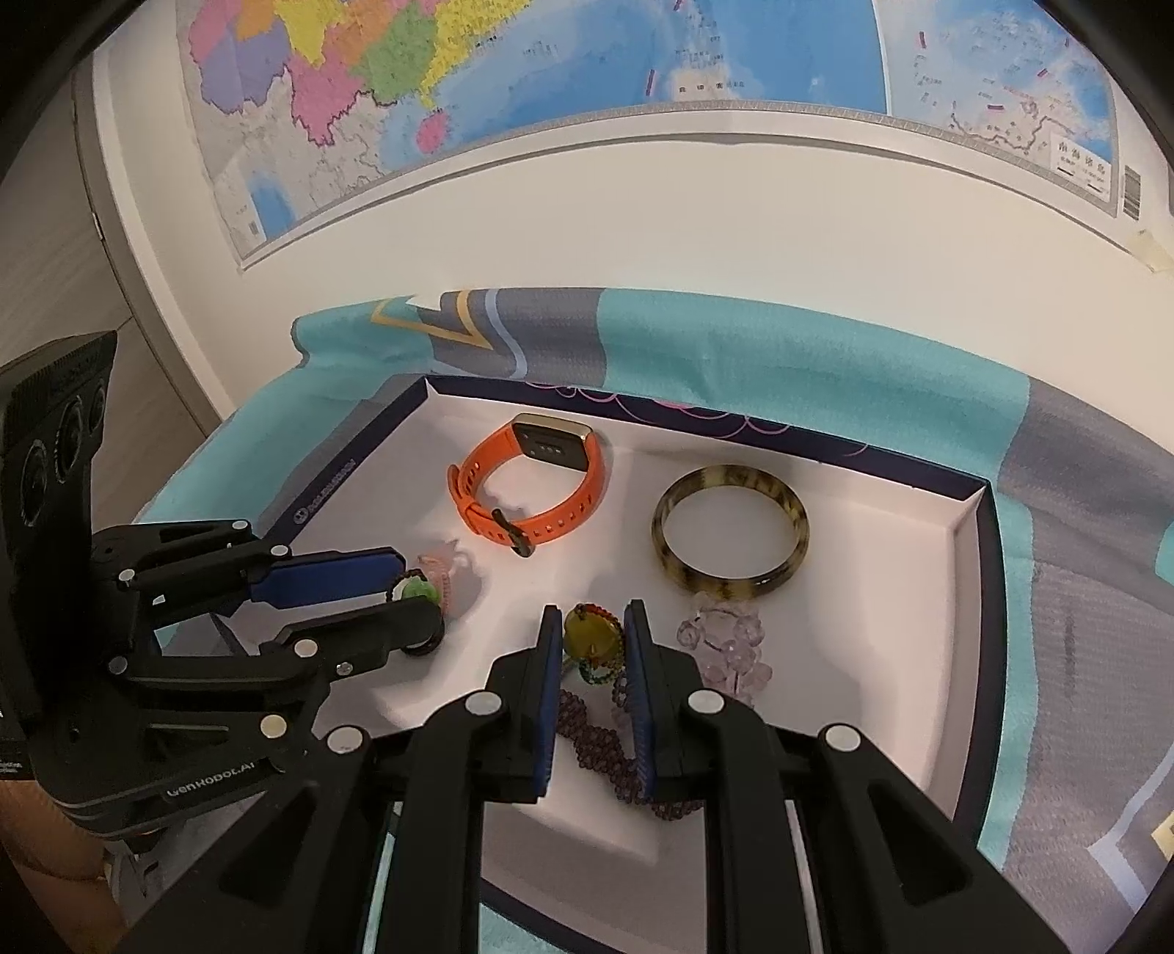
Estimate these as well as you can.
Q: how wide is the orange watch, more than 4 centimeters? Write 1 for yes and 0 for no.
A: 1
